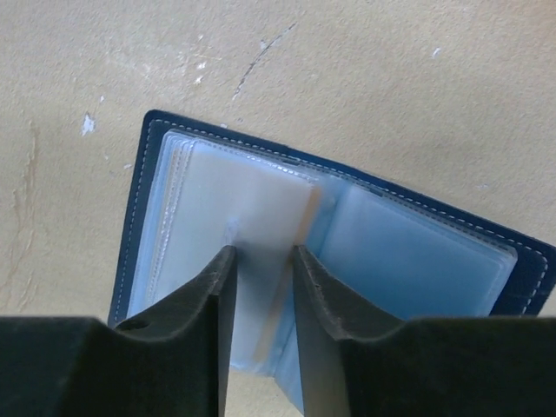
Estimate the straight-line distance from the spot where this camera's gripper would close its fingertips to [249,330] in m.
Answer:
0.04

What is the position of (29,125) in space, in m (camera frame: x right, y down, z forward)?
(-0.105, -0.035, 0.155)

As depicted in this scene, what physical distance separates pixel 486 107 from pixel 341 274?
84mm

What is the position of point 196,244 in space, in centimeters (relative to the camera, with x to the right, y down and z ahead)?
(-3.4, 1.5, 15.8)

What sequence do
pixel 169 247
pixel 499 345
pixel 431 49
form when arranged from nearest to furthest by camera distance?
pixel 499 345 → pixel 431 49 → pixel 169 247

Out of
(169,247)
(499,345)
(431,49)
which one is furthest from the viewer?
(169,247)

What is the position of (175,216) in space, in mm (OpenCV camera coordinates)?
(-43, 3, 157)

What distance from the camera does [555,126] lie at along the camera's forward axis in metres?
0.14

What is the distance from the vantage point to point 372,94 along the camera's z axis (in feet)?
0.48

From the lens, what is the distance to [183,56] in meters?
0.14

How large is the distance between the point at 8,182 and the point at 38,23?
0.07 metres

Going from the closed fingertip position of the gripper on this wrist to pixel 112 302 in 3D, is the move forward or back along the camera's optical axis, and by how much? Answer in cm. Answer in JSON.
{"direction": "forward", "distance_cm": 2.6}

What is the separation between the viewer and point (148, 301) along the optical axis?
0.17 m

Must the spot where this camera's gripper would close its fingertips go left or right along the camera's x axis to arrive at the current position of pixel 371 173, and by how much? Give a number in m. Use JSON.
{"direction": "right", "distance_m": 0.043}

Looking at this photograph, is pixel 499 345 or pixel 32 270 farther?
pixel 32 270

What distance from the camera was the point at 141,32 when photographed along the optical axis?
0.471ft

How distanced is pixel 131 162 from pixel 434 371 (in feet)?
0.49

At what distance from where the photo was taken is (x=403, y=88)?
14.4 centimetres

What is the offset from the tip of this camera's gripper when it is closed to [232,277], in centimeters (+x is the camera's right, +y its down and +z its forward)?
(-0.9, 0.5, -2.8)

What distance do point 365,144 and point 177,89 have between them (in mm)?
77

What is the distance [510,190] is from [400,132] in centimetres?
5.0

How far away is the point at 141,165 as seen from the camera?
15.7 centimetres

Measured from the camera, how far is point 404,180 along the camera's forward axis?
0.15 metres

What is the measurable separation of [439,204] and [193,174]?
0.10m

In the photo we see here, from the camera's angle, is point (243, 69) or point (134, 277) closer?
point (243, 69)

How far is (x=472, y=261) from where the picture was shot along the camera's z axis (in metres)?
0.14

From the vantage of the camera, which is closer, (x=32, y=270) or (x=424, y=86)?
(x=424, y=86)
